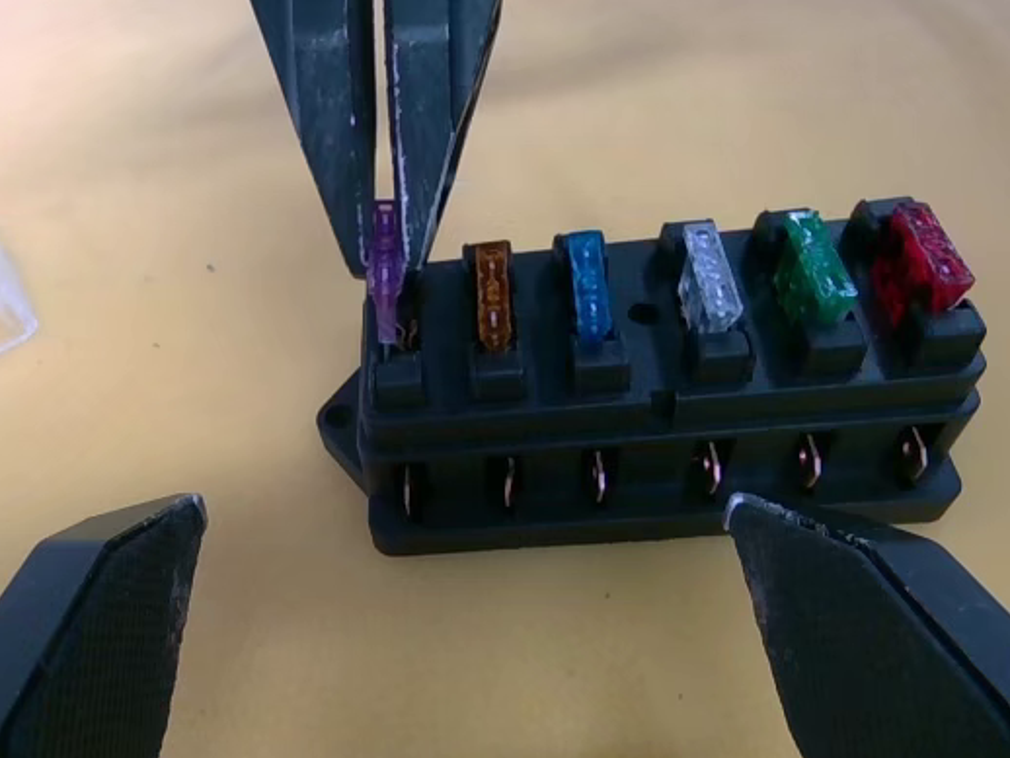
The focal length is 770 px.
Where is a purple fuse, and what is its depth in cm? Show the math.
Location: (388, 275)
Edges: (386, 199), (386, 343)
Span in the image = 343 - 199 = 144 px
Real span ≈ 2.0 cm
Depth = focal length × real span / span in the image = 770 × 2.0 / 144 = 10.7 cm
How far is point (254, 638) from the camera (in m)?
0.12
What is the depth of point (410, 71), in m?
0.09
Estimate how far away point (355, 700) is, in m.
0.12
